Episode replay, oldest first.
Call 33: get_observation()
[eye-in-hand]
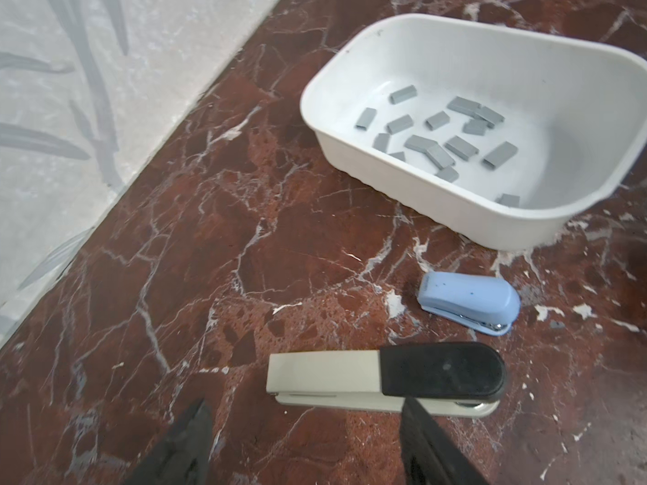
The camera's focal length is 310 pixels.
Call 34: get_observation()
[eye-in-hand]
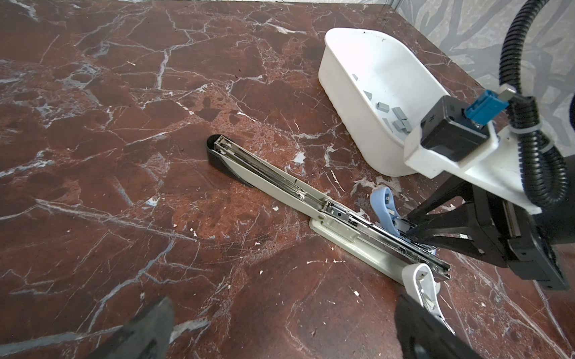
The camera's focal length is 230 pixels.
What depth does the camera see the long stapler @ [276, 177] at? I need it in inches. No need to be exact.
9
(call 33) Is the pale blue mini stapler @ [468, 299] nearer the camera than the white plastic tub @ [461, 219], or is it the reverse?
pale blue mini stapler
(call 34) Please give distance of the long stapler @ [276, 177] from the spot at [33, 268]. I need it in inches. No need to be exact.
8
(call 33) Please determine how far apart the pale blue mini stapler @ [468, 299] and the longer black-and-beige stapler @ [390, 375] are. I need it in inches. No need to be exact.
3
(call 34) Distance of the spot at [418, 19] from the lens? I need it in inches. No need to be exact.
28
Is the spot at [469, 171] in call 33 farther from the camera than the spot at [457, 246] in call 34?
yes
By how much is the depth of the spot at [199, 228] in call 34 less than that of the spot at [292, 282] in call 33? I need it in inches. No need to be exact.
2
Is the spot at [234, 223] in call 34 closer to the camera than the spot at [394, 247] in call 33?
yes
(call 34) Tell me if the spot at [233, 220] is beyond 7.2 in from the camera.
yes
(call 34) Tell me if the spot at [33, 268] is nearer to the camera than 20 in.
yes
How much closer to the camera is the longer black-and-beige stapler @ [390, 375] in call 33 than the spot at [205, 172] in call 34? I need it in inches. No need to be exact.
3
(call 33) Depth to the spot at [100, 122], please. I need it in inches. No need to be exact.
15
